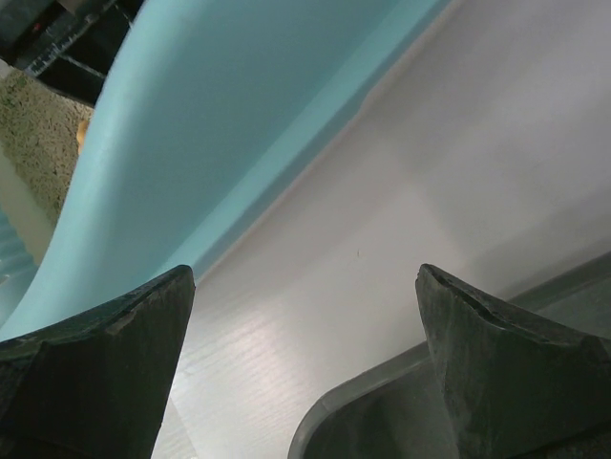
<question>Along the approach axis only, how far from the fingertips to the litter box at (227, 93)? Use a full sentence.</question>
<answer>In the pointing direction, the distance still to close between the jaws and the litter box is 41 mm.</answer>
<question>Is the closest approach of the TCP's axis to the litter box within 30 mm?</question>
<answer>No.</answer>
